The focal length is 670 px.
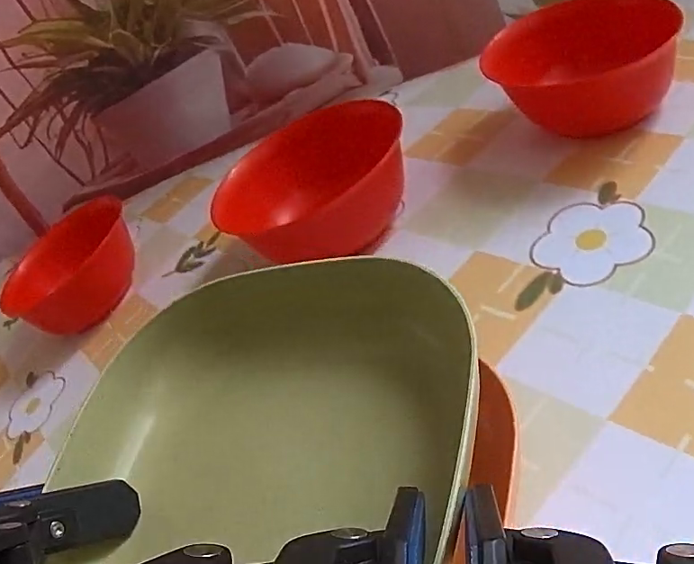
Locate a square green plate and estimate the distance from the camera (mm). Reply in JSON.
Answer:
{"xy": [277, 401], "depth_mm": 207}

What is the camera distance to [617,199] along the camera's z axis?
1.008 feet

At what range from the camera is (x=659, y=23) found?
336mm

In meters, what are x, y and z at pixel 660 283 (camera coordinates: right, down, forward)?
(0.129, -0.001, 0.259)

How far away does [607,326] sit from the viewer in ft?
0.845

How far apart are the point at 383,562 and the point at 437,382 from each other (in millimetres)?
89

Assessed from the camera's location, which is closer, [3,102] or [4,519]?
[4,519]

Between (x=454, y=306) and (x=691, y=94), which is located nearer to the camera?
(x=454, y=306)

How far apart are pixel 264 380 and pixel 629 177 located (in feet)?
0.695

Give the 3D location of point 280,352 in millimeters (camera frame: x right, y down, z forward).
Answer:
(-22, 22, 217)

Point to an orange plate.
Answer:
(498,437)

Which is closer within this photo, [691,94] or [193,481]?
[193,481]

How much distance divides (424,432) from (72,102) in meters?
0.583

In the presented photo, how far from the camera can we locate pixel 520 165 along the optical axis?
0.361 metres

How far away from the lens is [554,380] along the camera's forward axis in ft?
0.827

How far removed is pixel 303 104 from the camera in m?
0.656

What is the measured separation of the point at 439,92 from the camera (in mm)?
475

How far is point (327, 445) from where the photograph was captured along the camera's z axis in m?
0.188

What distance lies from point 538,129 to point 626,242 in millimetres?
122
